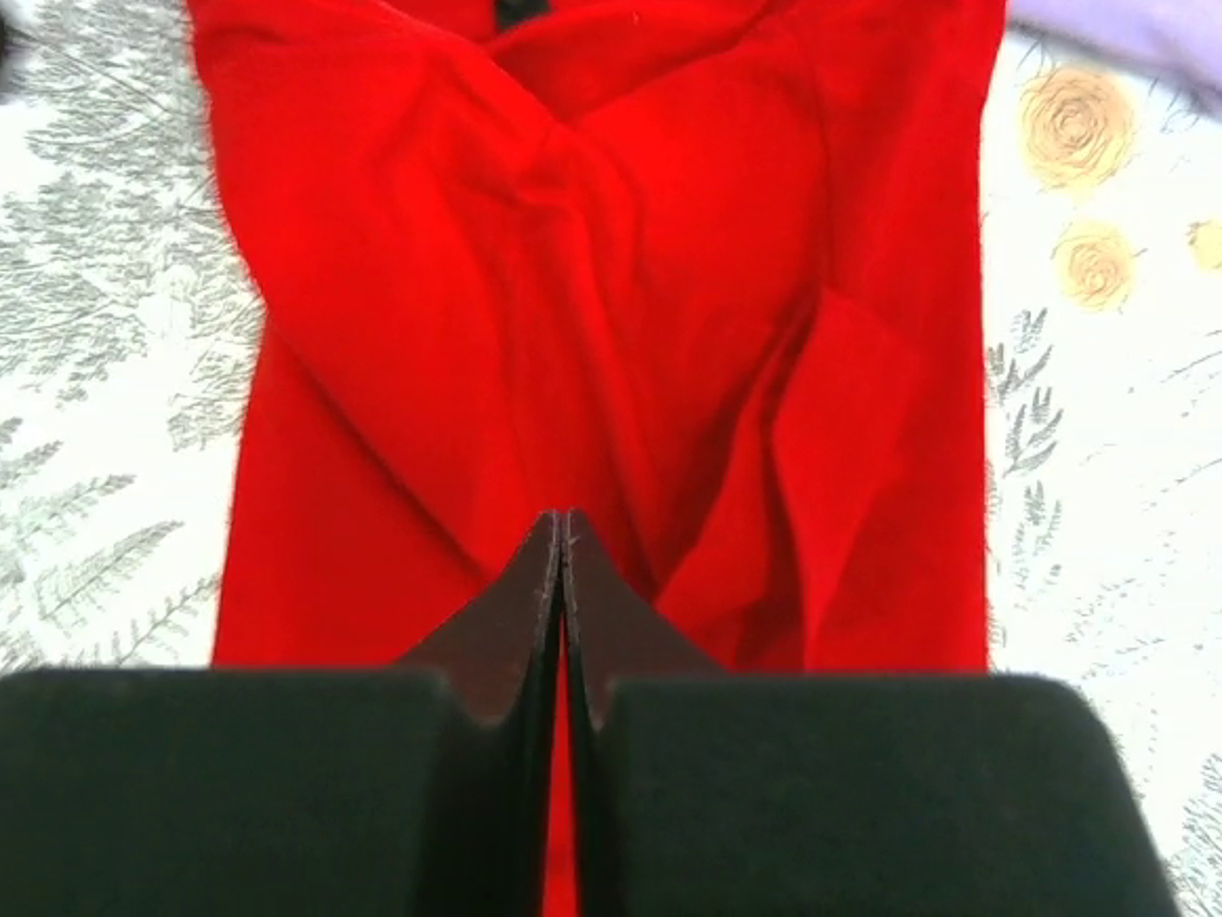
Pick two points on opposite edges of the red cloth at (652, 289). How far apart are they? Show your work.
Real size ≈ 18.9 cm
Endpoints: (259, 289), (979, 289)
Size in the image = 979 - 259 = 720 px
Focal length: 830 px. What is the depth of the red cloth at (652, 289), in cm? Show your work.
Distance from the camera = focal length * real size / size in the image = 830 * 18.9 / 720 = 21.8 cm
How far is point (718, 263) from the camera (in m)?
0.221
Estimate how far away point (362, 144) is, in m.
0.176
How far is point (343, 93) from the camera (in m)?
0.175
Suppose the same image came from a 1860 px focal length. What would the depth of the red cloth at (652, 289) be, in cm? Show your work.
Distance from the camera = focal length * real size / size in the image = 1860 * 18.9 / 720 = 48.8 cm
